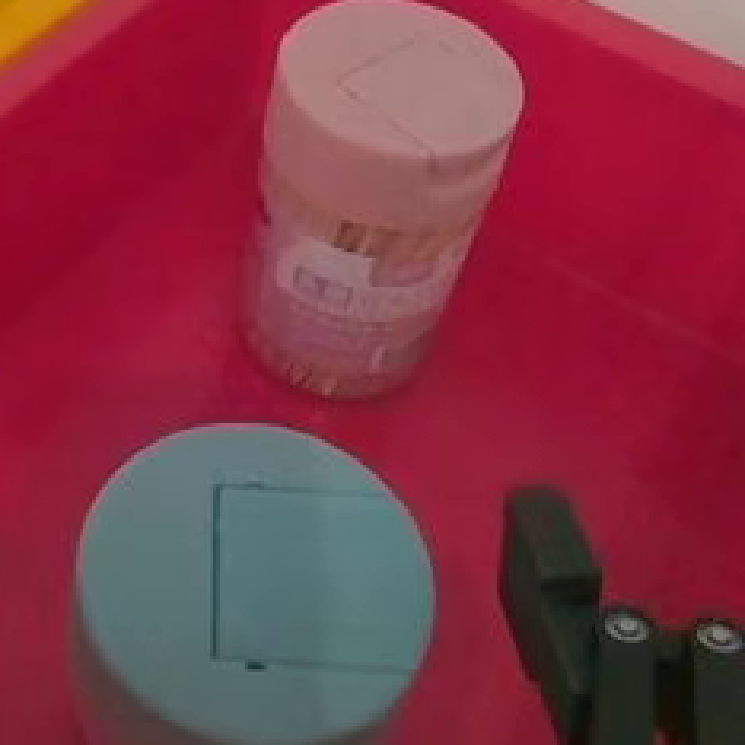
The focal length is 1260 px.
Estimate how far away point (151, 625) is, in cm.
16.2
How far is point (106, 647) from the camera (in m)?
0.16
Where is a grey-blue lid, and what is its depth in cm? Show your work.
Location: (253, 565)
Edge pixels: (78, 590), (431, 590)
Size in pixels = 431 - 78 = 353 px
True size ≈ 4.7 cm
Depth = focal length * true size / size in pixels = 1260 * 4.7 / 353 = 16.8 cm
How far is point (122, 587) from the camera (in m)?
0.17
